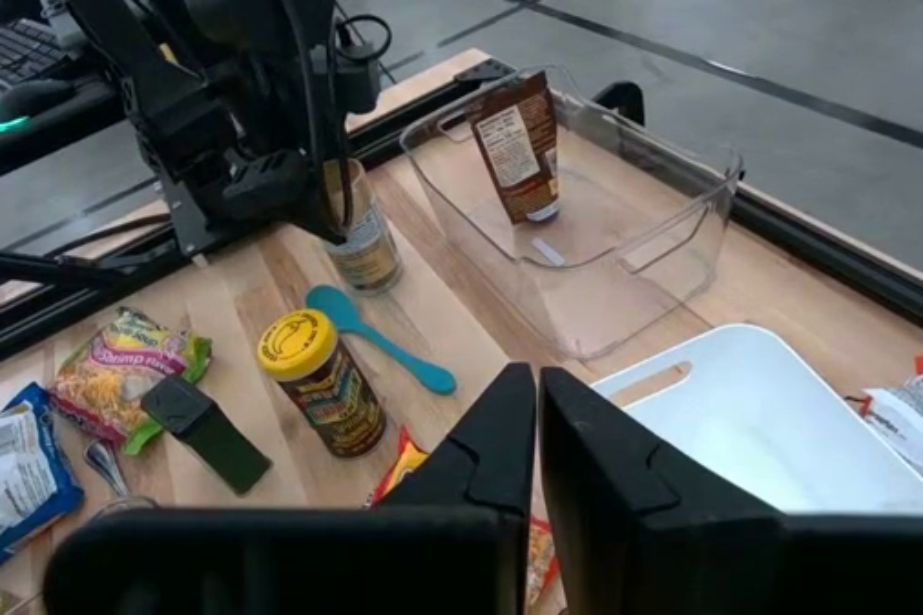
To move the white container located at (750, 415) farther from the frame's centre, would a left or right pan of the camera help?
left
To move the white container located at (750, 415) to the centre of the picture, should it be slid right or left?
left
